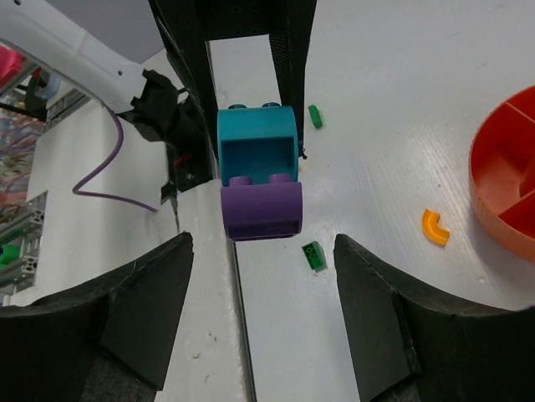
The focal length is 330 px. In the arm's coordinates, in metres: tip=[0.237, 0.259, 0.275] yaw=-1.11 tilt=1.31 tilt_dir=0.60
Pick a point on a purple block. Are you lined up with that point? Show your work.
Purple block: at (261, 211)
Where the gripper would land if it went straight down: (262, 240)
Gap right in the image ~ 0.012 m
Gap up in the image ~ 0.004 m
Image right, in the arm's axes = (cos(yaw), sin(yaw)) = (cos(-1.11), sin(-1.11)) = (0.445, -0.896)
Image up, in the arm's axes = (-sin(yaw), cos(yaw)) = (0.896, 0.445)
Move = gap right * image right + gap up * image up = 0.012 * (0.445, -0.896) + 0.004 * (0.896, 0.445) = (0.009, -0.009) m
New position = tip + move = (0.237, 0.259) + (0.009, -0.009) = (0.246, 0.250) m
Length of the move = sqrt(0.009**2 + (-0.009)**2) = 0.013 m
Lined up (within 0.02 m)? 0.013 < 0.02, so yes
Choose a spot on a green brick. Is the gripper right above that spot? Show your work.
Green brick: at (313, 250)
Where the gripper would land if it went straight down: (262, 240)
Gap right in the image ~ -0.077 m (measured parallel to the ground, though from here the point appears right of the landing spot)
Gap up in the image ~ 0.061 m (measured parallel to the ground, though from here the point appears below the landing spot)
Image right, in the arm's axes = (cos(yaw), sin(yaw)) = (cos(-1.11), sin(-1.11)) = (0.445, -0.896)
Image up, in the arm's axes = (-sin(yaw), cos(yaw)) = (0.896, 0.445)
Move = gap right * image right + gap up * image up = -0.077 * (0.445, -0.896) + 0.061 * (0.896, 0.445) = (0.020, 0.096) m
New position = tip + move = (0.237, 0.259) + (0.020, 0.096) = (0.257, 0.355) m
Length of the move = sqrt(0.020**2 + 0.096**2) = 0.098 m
Lined up (within 0.02 m)? 0.098 >= 0.02, so no
